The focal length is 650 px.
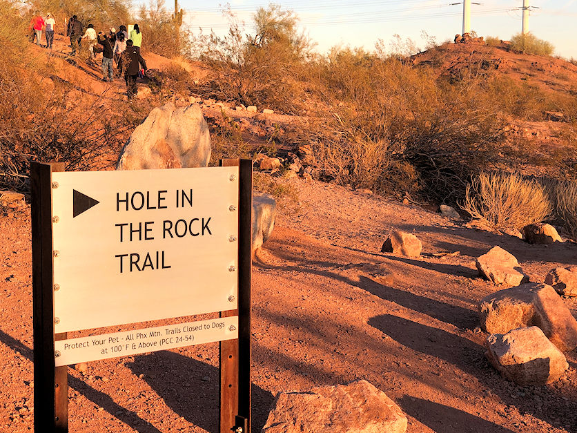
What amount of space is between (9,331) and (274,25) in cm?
2107

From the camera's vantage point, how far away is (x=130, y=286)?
292cm

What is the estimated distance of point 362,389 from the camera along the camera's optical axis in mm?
3696

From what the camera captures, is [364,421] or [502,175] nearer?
[364,421]

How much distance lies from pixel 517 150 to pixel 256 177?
7.70 metres

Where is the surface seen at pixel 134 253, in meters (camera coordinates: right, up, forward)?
(-0.70, -0.17, 2.92)

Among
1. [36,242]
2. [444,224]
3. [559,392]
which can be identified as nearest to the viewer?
[36,242]

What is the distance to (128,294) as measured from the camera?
2.92 meters

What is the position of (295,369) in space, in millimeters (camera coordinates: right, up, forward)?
(52, -1089, 4607)

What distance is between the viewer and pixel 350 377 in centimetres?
448

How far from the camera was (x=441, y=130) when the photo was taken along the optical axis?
1470cm

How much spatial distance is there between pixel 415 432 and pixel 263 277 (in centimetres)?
310

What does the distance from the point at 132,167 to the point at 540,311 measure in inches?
182

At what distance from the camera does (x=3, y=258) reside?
6862mm

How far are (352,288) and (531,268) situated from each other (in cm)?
285

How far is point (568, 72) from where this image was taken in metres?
42.9

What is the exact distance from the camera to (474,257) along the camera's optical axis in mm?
8549

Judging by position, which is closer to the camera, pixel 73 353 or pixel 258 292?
pixel 73 353

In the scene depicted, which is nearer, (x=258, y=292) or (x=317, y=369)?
(x=317, y=369)

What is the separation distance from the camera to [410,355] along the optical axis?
16.1 ft

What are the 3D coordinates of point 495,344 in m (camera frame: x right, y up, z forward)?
(1.47, -0.92, 4.61)

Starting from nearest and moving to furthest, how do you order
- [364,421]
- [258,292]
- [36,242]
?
1. [36,242]
2. [364,421]
3. [258,292]

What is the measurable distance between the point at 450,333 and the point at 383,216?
560cm
